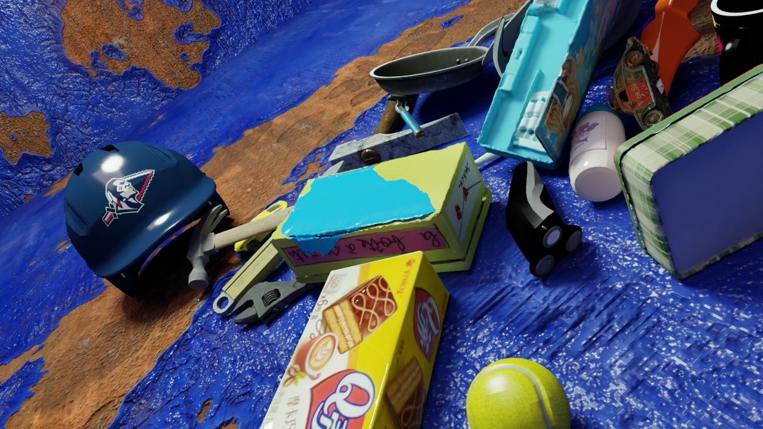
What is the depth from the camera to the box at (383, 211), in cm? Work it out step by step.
Edge pixels: (274, 247), (491, 194)
Physical size across the view ≈ 24.6 cm
Apparent size = √((491 − 274)² + (247 − 194)²) = 223 px
Focal length ≈ 550 px
Depth = focal length × physical size / apparent size = 550 × 24.6 / 223 = 60.7 cm
